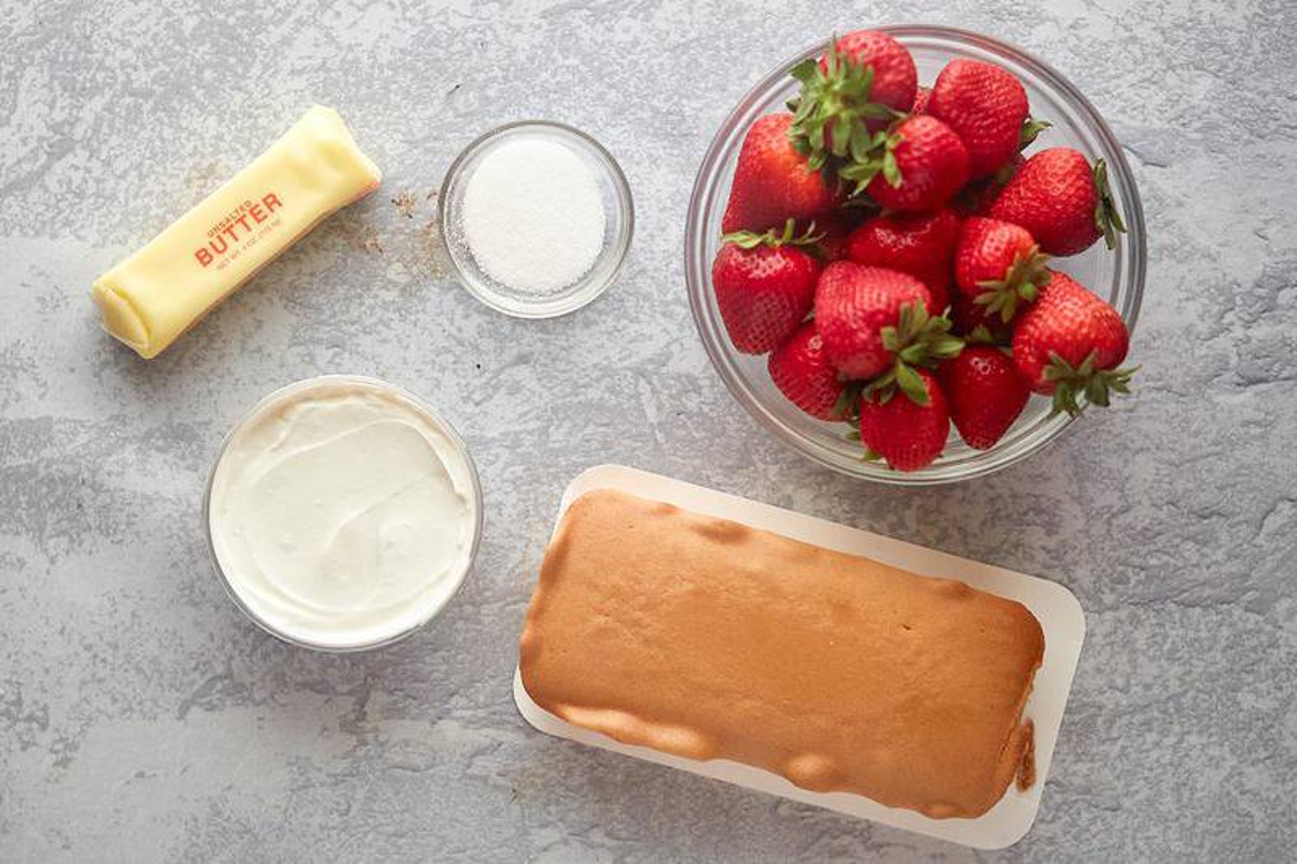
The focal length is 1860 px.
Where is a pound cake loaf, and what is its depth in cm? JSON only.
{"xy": [782, 657], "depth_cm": 72.1}
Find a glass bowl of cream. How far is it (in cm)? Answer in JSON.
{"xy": [342, 514], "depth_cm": 73.7}
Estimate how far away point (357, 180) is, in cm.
74.8
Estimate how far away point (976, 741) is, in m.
0.72
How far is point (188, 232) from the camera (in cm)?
74.3
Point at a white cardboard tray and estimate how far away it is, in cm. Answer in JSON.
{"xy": [889, 553], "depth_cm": 75.3}
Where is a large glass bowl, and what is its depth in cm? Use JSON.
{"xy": [1083, 266], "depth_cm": 70.7}
